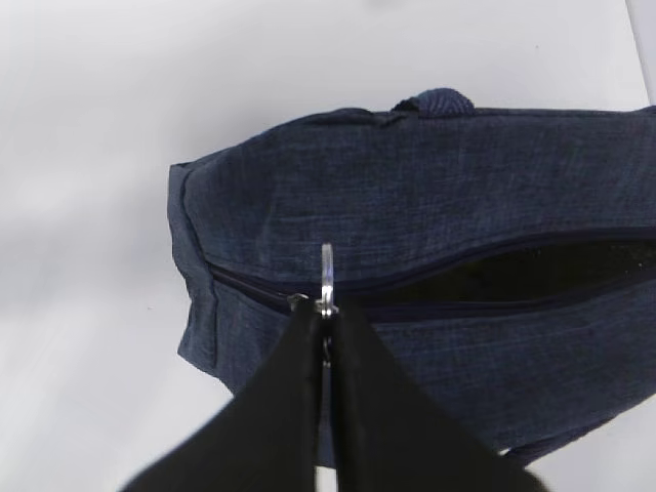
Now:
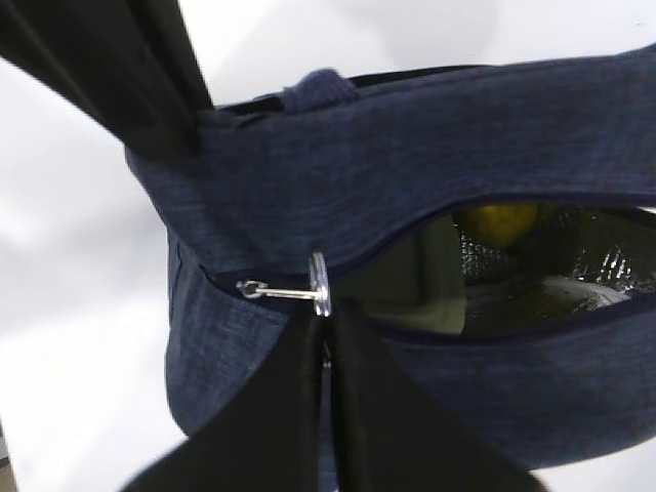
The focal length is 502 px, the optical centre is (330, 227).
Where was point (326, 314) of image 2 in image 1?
on the gripper
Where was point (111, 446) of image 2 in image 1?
[93, 439]
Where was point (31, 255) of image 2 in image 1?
[8, 244]
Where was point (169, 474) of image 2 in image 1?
on the gripper
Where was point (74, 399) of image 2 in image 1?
[54, 391]
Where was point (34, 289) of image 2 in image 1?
[11, 279]
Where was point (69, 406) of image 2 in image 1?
[48, 399]
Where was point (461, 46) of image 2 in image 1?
[428, 51]
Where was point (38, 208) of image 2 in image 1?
[17, 196]
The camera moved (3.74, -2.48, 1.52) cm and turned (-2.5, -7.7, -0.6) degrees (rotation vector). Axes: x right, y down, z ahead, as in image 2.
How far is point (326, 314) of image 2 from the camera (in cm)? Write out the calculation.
In image 1: it moves with the camera, so can't triangulate
Depth ≈ 10.7 cm
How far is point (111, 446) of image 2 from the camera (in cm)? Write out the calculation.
In image 1: (93, 439)
Lens distortion: small
Corrected for the turn = (93, 439) rotated by (2.5, 7.7, 0.6) degrees = (172, 402)
Disparity in x = 172 - 111 = 61 px
Pixels from centre = 172 - 330 = -158 px
Depth = (focal length × move right - pixels from centre × move ahead) / disparity = (502 × 3.74 - (-158) × 1.52) / 61 = (1877.48 - (-240.16)) / 61 = 2117.64 / 61 = 34.7 cm
